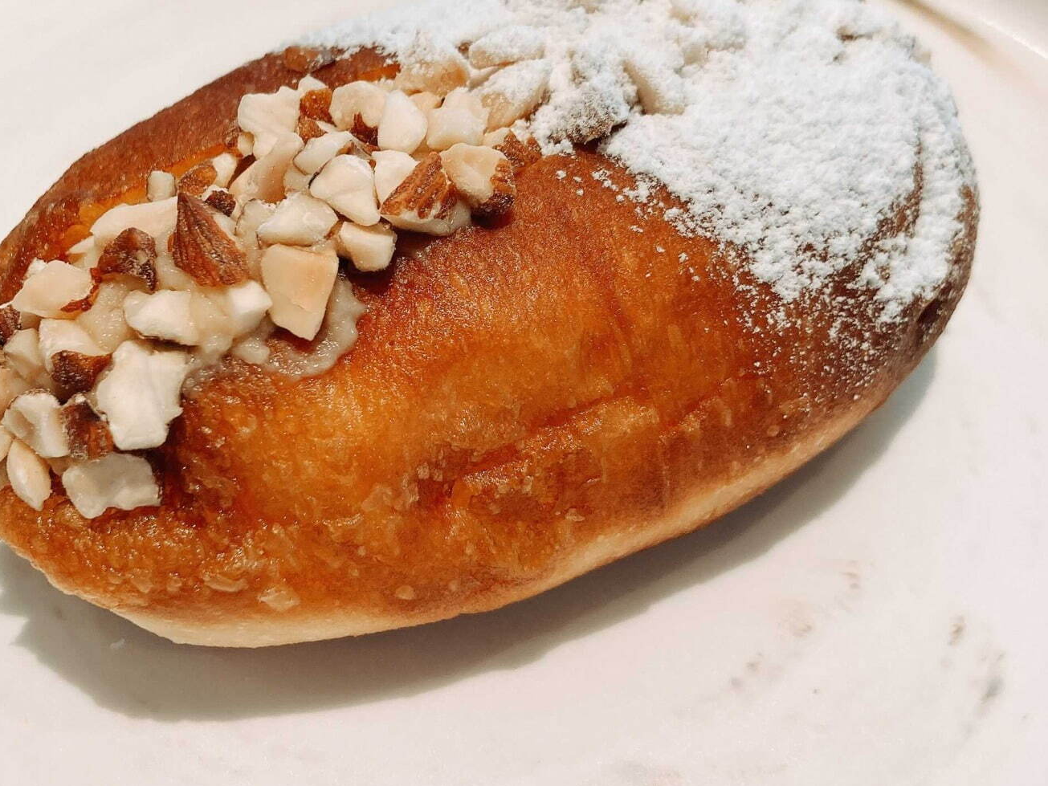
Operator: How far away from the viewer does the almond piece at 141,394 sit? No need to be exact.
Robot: The depth at the almond piece at 141,394 is 17 cm.
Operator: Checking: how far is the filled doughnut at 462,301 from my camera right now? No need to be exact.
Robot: The estimated depth of the filled doughnut at 462,301 from the camera is 18 cm.
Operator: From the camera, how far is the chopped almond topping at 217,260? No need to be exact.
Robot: The camera is separated from the chopped almond topping at 217,260 by 18 cm.
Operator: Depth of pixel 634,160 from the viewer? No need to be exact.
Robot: Pixel 634,160 lies at roughly 19 cm from the camera.
